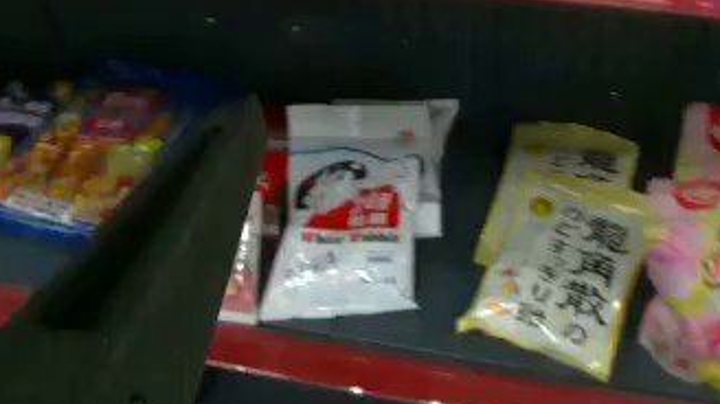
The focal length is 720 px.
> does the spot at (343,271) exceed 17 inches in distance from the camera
yep
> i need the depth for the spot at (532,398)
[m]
around 0.612 meters
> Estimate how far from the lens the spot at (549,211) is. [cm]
around 67.8 centimeters
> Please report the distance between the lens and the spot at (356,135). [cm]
around 73.8 centimeters
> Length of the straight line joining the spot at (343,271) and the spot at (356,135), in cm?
around 14.7 centimeters
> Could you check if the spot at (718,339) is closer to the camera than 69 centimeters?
yep
